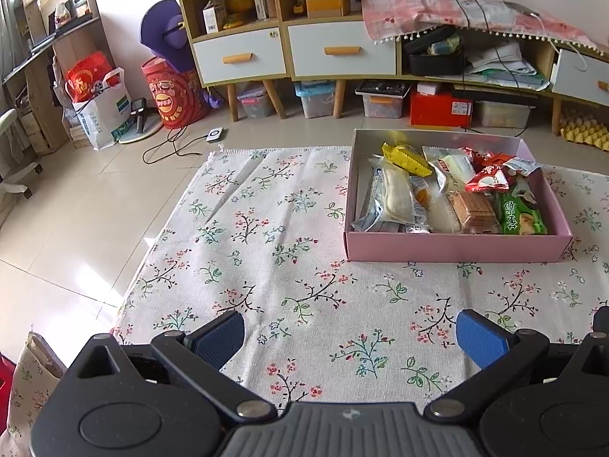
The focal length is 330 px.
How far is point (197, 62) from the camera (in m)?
1.034
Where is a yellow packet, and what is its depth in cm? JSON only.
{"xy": [402, 156], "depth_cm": 37.1}
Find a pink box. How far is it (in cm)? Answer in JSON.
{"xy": [395, 248], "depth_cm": 32.2}
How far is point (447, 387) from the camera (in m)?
0.248
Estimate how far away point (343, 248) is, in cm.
35.6
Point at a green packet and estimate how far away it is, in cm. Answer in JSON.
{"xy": [515, 206], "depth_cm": 32.6}
